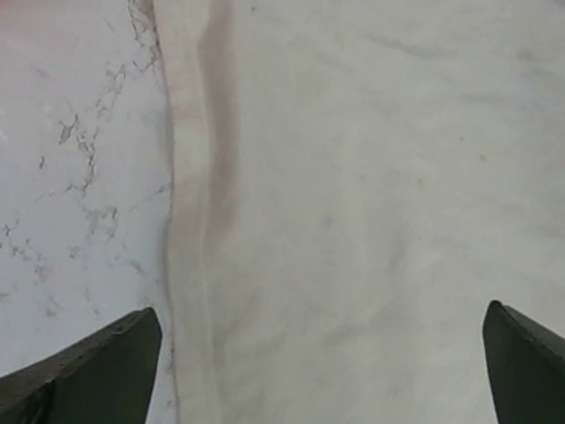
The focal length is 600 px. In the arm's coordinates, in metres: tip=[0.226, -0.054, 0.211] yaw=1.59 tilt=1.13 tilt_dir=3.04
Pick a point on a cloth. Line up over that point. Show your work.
Cloth: at (457, 93)
Where the gripper would land: (237, 362)
Gap right in the image ≈ 0.146 m
Gap up in the image ≈ 0.181 m
Image right, in the arm's axes = (cos(yaw), sin(yaw)) = (cos(1.59), sin(1.59)) = (-0.019, 1.000)
Image up, in the arm's axes = (-sin(yaw), cos(yaw)) = (-1.000, -0.019)
Move = gap right * image right + gap up * image up = 0.146 * (-0.019, 1.000) + 0.181 * (-1.000, -0.019) = (-0.184, 0.143) m
Goal = tip + move = (0.226, -0.054) + (-0.184, 0.143) = (0.042, 0.089) m
Length of the move = sqrt((-0.184)^2 + 0.143^2) = 0.233 m
Lined up already (within 0.02 m)? 0.233 >= 0.02, so no
